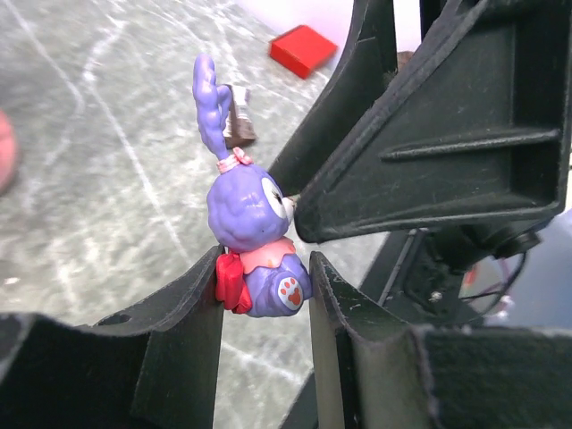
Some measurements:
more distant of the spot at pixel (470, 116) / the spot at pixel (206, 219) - the spot at pixel (206, 219)
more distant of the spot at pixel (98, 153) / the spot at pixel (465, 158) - the spot at pixel (98, 153)
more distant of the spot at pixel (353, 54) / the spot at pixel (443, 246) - the spot at pixel (443, 246)
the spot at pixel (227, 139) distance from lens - 0.445m
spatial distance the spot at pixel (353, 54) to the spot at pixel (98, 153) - 0.332m
